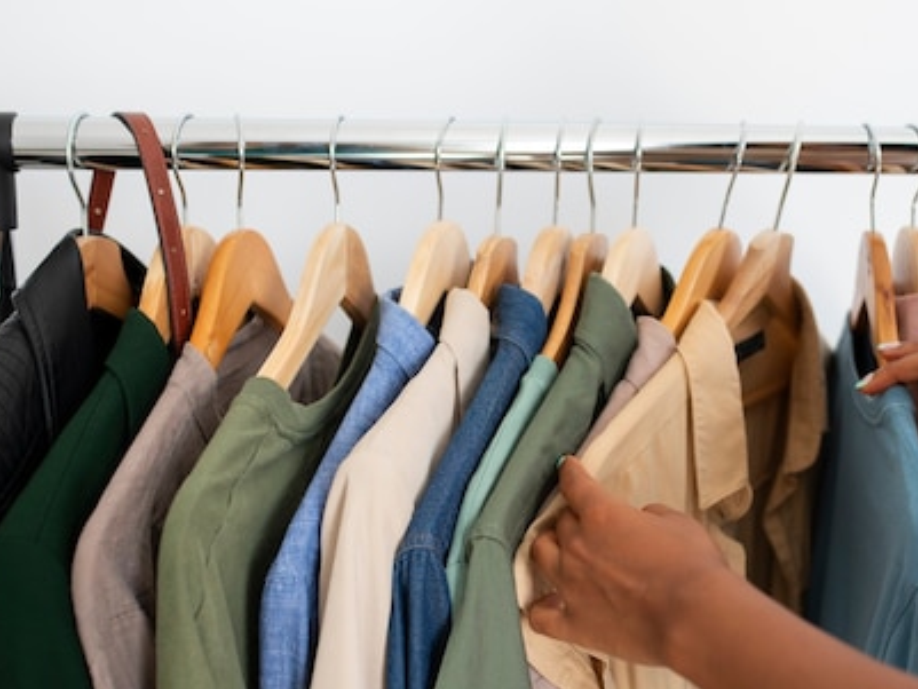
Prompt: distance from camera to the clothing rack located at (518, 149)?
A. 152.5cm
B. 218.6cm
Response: A. 152.5cm

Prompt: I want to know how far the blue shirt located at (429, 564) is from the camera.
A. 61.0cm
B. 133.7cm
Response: B. 133.7cm

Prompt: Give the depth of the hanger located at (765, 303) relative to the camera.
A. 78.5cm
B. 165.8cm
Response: B. 165.8cm

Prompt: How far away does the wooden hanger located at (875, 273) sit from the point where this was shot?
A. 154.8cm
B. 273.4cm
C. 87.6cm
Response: A. 154.8cm

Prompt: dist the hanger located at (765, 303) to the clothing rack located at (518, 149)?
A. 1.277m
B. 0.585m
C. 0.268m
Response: C. 0.268m

